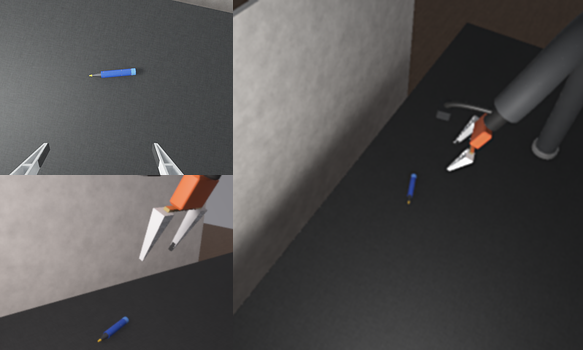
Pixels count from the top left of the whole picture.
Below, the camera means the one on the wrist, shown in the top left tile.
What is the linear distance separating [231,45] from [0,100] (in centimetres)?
58.0

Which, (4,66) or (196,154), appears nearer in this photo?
(196,154)

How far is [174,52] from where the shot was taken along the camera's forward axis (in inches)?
13.88

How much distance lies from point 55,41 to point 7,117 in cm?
21.8

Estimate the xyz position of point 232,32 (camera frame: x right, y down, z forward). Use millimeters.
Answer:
(284, -135, 353)

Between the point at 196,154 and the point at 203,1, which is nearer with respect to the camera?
the point at 196,154

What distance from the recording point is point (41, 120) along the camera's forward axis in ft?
1.140

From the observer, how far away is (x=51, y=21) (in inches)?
14.32

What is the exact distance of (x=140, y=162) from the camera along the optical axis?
337mm

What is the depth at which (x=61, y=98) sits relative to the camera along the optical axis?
1.149 feet

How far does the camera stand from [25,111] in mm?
350

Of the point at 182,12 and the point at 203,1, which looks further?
the point at 203,1

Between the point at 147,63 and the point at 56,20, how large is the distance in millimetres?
253

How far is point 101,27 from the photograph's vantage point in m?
0.360

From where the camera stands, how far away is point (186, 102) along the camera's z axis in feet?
1.128

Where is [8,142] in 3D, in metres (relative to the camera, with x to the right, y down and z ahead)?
(-0.257, 0.130, 0.345)

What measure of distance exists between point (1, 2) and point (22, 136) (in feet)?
1.119

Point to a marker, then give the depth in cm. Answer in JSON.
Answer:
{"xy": [115, 73], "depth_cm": 33.6}
